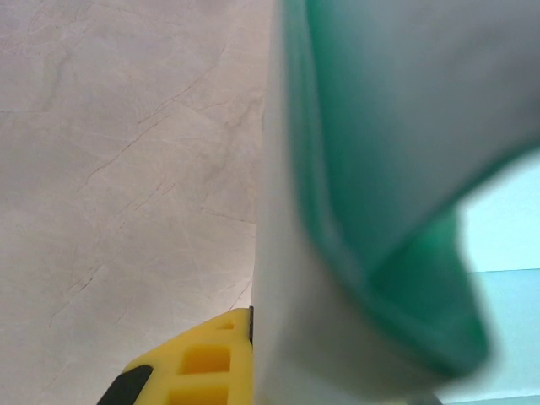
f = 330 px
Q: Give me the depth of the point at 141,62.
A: about 0.217 m
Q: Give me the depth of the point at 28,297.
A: about 0.174 m
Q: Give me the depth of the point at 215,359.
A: about 0.071 m
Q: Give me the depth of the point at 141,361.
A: about 0.064 m
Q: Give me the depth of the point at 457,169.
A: about 0.119 m
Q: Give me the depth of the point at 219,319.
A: about 0.082 m
